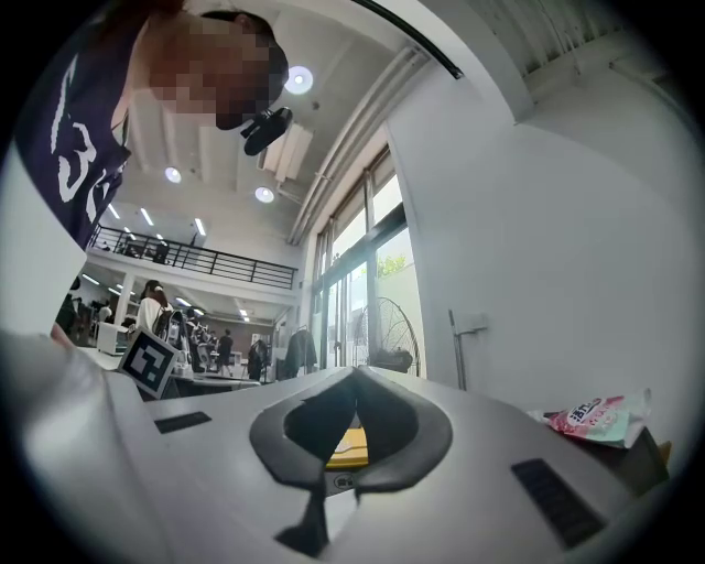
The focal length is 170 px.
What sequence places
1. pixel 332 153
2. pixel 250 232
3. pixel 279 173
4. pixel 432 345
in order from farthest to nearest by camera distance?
pixel 250 232
pixel 279 173
pixel 332 153
pixel 432 345

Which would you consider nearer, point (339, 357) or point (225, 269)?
point (339, 357)

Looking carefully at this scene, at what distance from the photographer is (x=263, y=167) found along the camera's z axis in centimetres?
314.4

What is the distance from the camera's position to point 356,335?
2.417 meters

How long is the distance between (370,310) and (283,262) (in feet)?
13.397

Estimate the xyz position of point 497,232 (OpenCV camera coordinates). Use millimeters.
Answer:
(835, -303, 790)

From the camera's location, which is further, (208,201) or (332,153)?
(208,201)

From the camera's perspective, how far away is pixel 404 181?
1.622 m

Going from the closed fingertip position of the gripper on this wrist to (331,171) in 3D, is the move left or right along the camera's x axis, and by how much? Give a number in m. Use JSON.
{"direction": "left", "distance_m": 0.586}

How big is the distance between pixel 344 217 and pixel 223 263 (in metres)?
3.882

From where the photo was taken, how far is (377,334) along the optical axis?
1996 millimetres

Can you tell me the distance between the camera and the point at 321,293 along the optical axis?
4.034 meters

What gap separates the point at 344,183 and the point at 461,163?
3100 millimetres

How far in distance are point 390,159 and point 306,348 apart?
13.409ft

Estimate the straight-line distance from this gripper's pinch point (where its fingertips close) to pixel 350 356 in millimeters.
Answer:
2557

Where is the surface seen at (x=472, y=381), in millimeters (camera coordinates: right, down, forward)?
(646, 546, 740)

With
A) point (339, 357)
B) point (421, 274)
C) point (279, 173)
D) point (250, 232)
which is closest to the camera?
point (421, 274)

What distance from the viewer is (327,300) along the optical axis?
3.630 metres

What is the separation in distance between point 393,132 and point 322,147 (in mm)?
2227

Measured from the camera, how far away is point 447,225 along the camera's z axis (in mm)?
1102

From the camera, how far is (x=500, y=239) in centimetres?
76.9

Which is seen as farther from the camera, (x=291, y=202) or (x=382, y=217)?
(x=291, y=202)

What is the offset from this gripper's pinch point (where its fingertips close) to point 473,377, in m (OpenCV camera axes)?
(0.659, 0.468, 0.639)

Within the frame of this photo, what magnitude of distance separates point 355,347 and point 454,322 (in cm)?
174.4

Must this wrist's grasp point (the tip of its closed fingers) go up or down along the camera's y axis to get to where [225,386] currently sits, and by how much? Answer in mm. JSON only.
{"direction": "down", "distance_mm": 81}

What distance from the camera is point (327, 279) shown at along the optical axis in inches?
144.52

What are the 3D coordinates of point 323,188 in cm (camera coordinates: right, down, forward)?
(-84.5, -244.3, 389.5)
